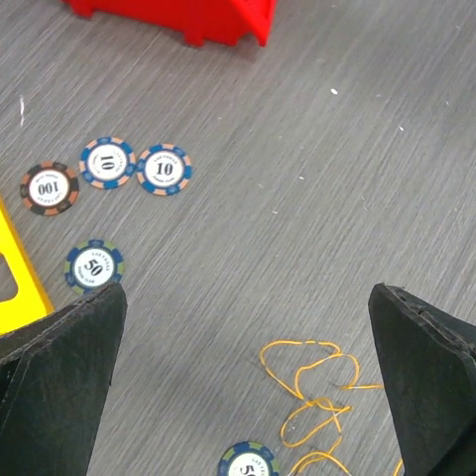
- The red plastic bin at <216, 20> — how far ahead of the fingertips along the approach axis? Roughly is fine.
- Roughly 10 in.
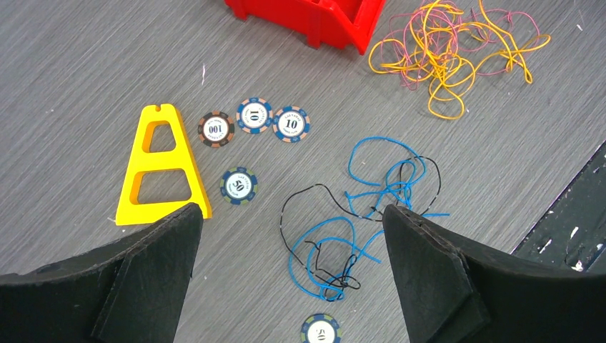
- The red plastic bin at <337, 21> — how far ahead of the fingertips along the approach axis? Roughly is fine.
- Roughly 8 in.
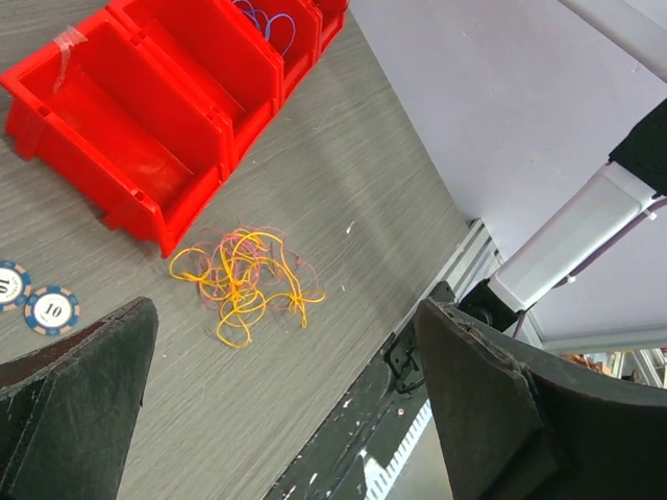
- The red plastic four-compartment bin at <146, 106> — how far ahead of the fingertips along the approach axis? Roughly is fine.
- Roughly 12 in.
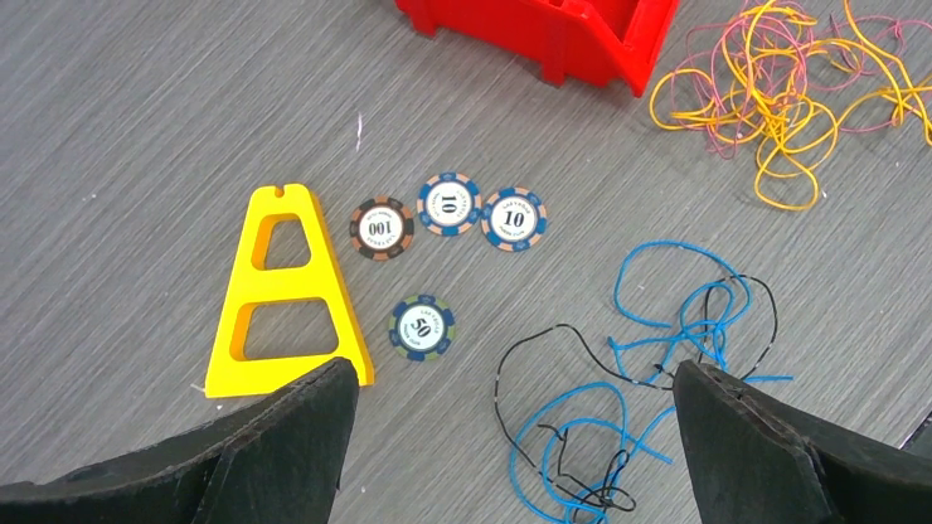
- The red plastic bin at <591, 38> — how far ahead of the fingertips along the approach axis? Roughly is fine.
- Roughly 8 in.
